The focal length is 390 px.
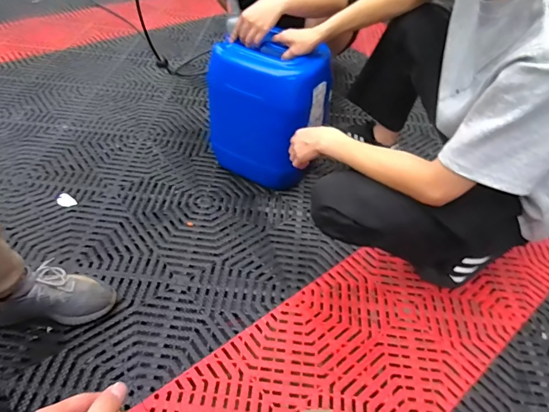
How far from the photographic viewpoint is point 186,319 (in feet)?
3.106

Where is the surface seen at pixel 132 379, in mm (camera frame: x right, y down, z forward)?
(-302, 372, 841)

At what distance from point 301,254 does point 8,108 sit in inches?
52.66

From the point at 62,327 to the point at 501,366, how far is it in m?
1.027

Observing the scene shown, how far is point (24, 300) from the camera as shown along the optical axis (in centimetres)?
84.6

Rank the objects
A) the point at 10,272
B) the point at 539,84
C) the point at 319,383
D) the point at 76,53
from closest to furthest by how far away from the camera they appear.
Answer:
1. the point at 539,84
2. the point at 10,272
3. the point at 319,383
4. the point at 76,53

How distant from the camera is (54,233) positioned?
1112 mm

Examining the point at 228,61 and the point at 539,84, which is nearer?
the point at 539,84

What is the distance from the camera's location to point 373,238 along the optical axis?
85.4cm

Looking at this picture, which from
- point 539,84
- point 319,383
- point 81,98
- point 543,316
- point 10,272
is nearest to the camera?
point 539,84

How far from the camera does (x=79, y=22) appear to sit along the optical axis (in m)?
2.345

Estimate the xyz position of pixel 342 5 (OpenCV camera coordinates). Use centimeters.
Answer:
(21.6, -63.7, 125.1)

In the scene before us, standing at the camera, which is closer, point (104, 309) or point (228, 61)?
point (104, 309)

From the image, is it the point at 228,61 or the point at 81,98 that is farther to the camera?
the point at 81,98

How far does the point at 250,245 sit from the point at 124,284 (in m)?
0.350

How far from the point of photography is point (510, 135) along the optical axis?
1.975 ft

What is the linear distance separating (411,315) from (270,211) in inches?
19.86

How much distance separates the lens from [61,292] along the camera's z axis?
88.6 centimetres

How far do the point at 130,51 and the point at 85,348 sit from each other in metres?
1.681

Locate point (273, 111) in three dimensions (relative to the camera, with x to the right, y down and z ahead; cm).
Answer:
(-0.1, -26.4, 109.8)

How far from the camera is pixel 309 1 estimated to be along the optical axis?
1166 millimetres

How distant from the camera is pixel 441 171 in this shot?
27.12 inches

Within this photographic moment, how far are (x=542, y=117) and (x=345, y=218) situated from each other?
0.358 metres
